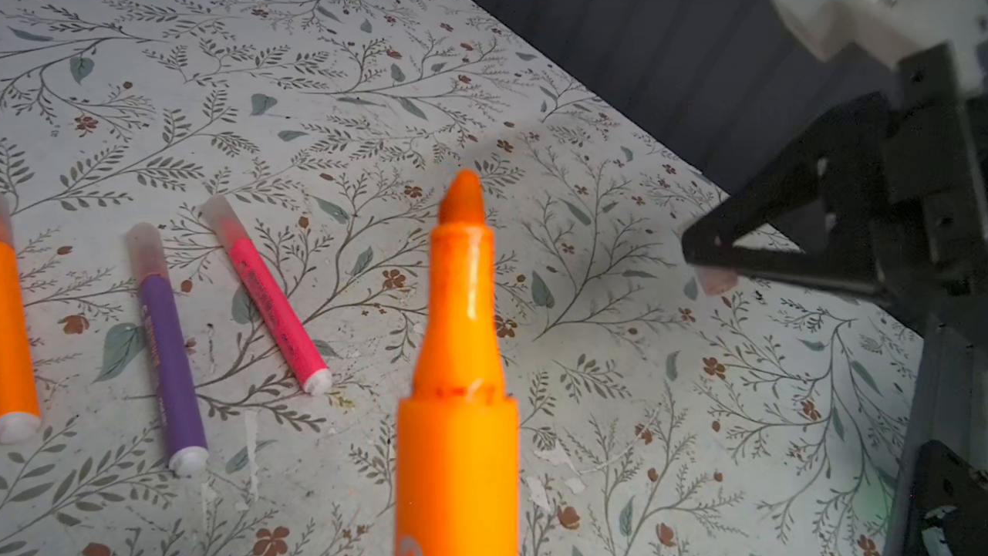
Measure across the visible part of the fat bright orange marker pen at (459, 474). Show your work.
True span ≈ 1.4 cm
Edges: (396, 473), (519, 475)
Apparent span = √((519 − 396)² + (475 − 473)²) = 123 px
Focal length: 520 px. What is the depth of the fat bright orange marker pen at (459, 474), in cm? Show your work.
Depth = focal length × true span ÷ apparent span = 520 × 1.4 ÷ 123 = 5.9 cm
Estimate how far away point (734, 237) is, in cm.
24.4
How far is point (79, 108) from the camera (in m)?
0.335
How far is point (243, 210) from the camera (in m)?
0.327
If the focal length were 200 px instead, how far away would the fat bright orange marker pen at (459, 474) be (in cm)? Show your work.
Depth = focal length × true span ÷ apparent span = 200 × 1.4 ÷ 123 = 2.3 cm
